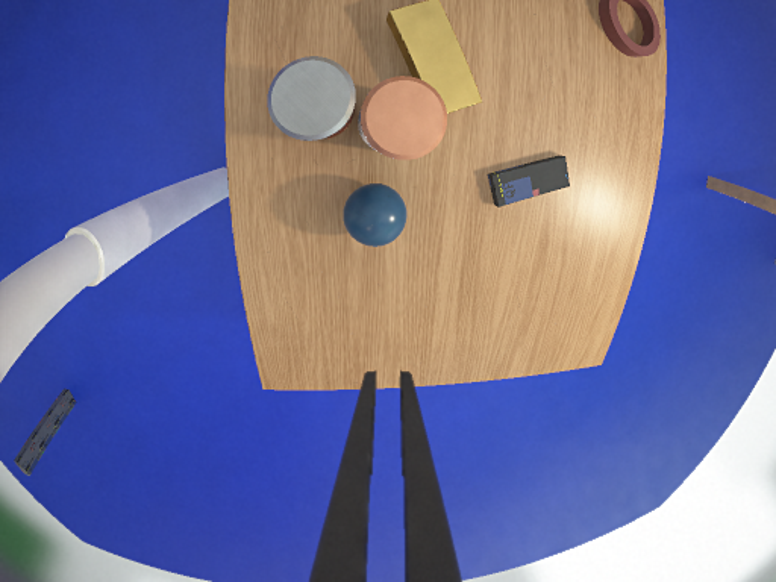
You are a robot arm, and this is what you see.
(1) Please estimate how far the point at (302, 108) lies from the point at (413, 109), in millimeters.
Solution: 81 millimeters
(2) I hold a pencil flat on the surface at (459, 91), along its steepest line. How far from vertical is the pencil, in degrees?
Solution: 90°
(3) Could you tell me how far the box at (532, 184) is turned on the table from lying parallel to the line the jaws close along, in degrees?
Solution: 18°
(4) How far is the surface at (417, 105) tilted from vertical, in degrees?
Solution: 90°
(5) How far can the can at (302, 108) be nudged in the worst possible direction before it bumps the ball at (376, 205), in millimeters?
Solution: 59 millimeters
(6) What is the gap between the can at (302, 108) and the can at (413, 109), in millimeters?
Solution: 5 millimeters
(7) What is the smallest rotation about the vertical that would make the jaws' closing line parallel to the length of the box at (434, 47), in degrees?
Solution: 67°
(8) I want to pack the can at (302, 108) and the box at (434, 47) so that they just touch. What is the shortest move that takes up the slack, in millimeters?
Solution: 68 millimeters
